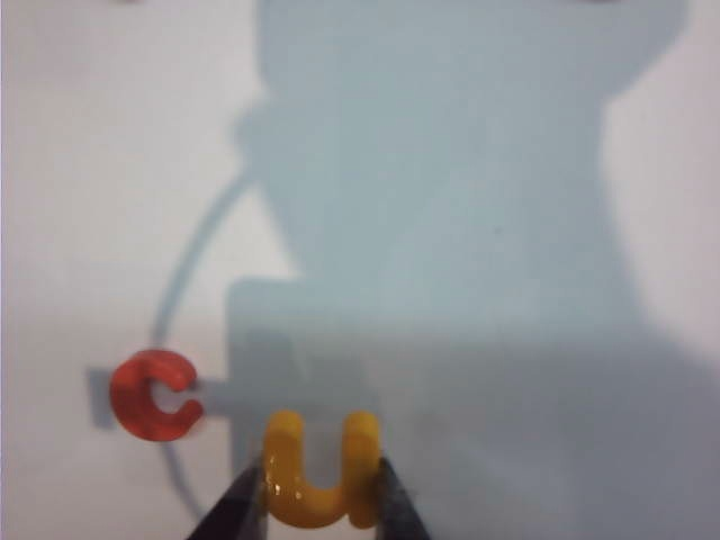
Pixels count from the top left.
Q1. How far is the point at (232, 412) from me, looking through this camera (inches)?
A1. Approximately 5.2 inches

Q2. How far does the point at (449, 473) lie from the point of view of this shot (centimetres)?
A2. Approximately 12.8 centimetres

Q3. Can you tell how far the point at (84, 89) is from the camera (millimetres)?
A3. Approximately 117 millimetres

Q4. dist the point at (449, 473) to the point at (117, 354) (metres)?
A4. Approximately 0.090 metres

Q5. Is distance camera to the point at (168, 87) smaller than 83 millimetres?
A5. No

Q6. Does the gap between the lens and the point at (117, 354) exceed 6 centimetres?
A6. Yes

